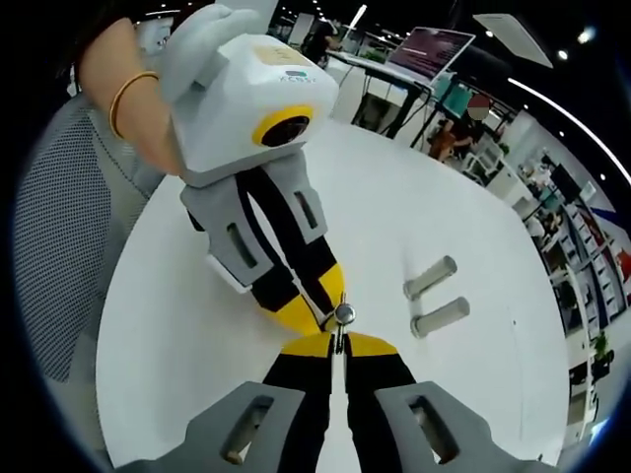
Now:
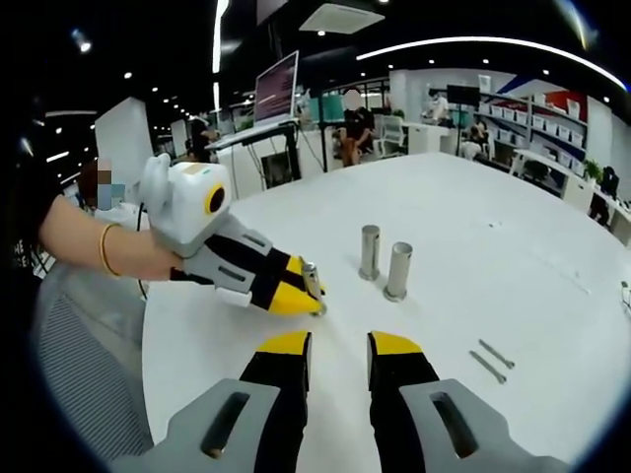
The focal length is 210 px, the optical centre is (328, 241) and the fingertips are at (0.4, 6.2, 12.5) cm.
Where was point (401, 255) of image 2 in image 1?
[456, 311]
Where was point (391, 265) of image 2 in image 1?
[440, 308]
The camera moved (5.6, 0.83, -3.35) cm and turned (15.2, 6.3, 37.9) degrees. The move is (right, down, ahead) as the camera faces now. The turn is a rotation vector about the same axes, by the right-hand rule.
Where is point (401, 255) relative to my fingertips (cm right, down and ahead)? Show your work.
In image 1: (456, 311)
Lens distortion: too large to triangulate
Depth by eye ≈ 18.2 cm
Right of the camera ≈ 6.7 cm
Down from the camera ≈ 1.3 cm
Offset = (right, down, depth) - fingertips = (6.7, 1.3, 18.2) - (0.4, 6.2, 12.5) = (6.3, -4.9, 5.7) cm
Between the fingers? no
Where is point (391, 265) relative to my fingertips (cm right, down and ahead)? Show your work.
In image 1: (440, 308)
Lens distortion: too large to triangulate
Depth by eye ≈ 19.7 cm
Right of the camera ≈ 6.1 cm
Down from the camera ≈ 2.4 cm
Offset = (right, down, depth) - fingertips = (6.1, 2.4, 19.7) - (0.4, 6.2, 12.5) = (5.7, -3.8, 7.2) cm
Between the fingers? no
